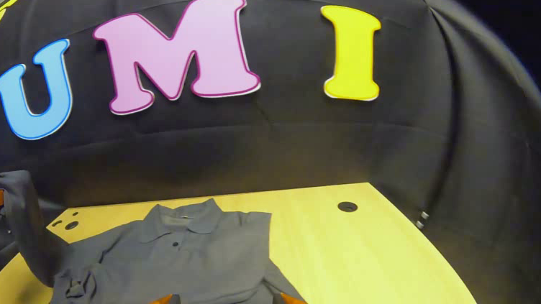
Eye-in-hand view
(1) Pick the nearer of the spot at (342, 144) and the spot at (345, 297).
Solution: The spot at (345, 297).
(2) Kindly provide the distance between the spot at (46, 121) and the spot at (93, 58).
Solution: Approx. 248mm.
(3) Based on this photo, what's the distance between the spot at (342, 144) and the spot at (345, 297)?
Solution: Approx. 445mm.
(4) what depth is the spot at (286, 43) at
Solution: Approx. 469mm.
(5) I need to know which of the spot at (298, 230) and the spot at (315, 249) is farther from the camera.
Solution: The spot at (298, 230).
